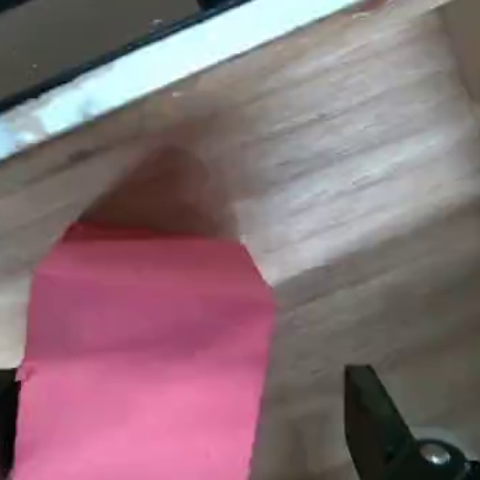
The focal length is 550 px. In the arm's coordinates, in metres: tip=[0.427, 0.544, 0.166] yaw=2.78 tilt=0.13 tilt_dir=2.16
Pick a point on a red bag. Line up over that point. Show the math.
Red bag: at (128, 333)
Spot straight below the gripper: (189, 369)
Gap right in the picture: about -0.016 m
Gap up in the picture: about 0.022 m
Picture right, in the arm's axes = (cos(yaw), sin(yaw)) = (cos(2.78), sin(2.78)) = (-0.935, 0.354)
Picture up, in the arm's axes = (-sin(yaw), cos(yaw)) = (-0.354, -0.935)
Move = gap right * picture right + gap up * picture up = -0.016 * (-0.935, 0.354) + 0.022 * (-0.354, -0.935) = (0.007, -0.026) m
Target = tip + move = (0.427, 0.544) + (0.007, -0.026) = (0.434, 0.518) m
Distance to move = sqrt(0.007^2 + (-0.026)^2) = 0.027 m
Lined up before the move (within 0.02 m)? 0.027 >= 0.02, so no
